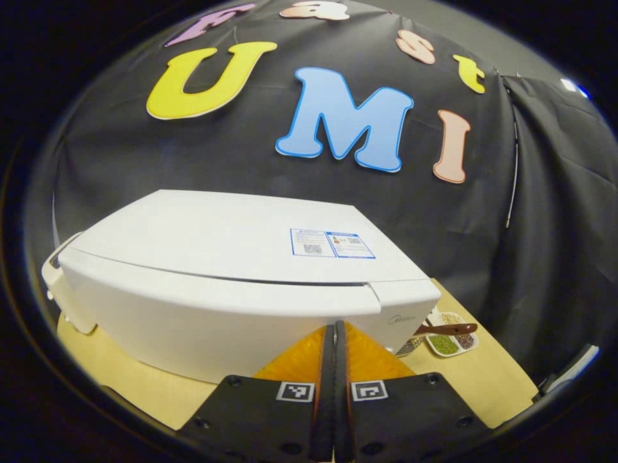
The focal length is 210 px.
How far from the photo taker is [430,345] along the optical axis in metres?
0.34

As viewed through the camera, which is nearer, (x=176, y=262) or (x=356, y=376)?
(x=356, y=376)

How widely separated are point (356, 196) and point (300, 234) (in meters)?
0.36

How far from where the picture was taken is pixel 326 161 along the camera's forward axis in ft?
1.66

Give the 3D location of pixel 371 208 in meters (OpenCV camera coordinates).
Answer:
(0.181, -0.079, 0.575)

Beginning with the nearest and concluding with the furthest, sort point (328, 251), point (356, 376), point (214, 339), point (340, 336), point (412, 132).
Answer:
point (356, 376) < point (340, 336) < point (214, 339) < point (328, 251) < point (412, 132)

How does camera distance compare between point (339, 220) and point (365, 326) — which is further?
point (339, 220)

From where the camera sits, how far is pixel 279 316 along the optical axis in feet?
0.43

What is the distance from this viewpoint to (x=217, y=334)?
0.14 m

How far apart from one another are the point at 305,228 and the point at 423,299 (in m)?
0.17

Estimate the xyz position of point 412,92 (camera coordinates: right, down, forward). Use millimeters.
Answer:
(306, -503, 442)

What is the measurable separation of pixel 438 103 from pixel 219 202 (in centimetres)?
73.8

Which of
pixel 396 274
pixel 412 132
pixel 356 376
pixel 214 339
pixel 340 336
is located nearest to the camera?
pixel 356 376

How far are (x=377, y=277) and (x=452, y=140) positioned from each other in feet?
2.25

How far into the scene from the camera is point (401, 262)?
0.673 feet

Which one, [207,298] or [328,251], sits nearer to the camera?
[207,298]

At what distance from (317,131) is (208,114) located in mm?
290

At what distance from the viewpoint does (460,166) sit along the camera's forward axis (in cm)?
56.0

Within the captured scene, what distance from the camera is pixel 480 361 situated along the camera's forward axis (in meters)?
0.27

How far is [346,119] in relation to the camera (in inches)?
18.10

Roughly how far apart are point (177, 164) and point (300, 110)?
1.126ft

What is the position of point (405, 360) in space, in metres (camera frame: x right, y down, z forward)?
(0.195, 0.313, 0.318)

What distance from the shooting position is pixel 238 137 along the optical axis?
1.443 ft
